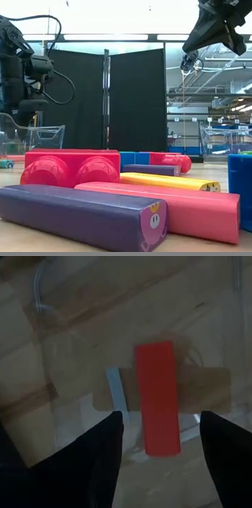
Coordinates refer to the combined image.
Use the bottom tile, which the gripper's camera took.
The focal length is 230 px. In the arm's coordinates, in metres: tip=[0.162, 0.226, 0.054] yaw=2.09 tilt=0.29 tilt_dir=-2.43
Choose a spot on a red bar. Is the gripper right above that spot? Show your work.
Red bar: at (157, 407)
Going straight down, the gripper lands at: (163, 408)
Gap right in the picture ≈ -0.003 m
Gap up in the picture ≈ 0.001 m
Picture right, in the arm's axes = (cos(yaw), sin(yaw)) = (cos(2.09), sin(2.09)) = (-0.496, 0.868)
Picture up, in the arm's axes = (-sin(yaw), cos(yaw)) = (-0.868, -0.496)
Move = gap right * picture right + gap up * picture up = -0.003 * (-0.496, 0.868) + 0.001 * (-0.868, -0.496) = (0.001, -0.003) m
Target = tip + move = (0.162, 0.226) + (0.001, -0.003) = (0.163, 0.223) m
Length of the move = sqrt(0.001^2 + (-0.003)^2) = 0.003 m
Lined up (within 0.02 m)? 0.003 < 0.02, so yes
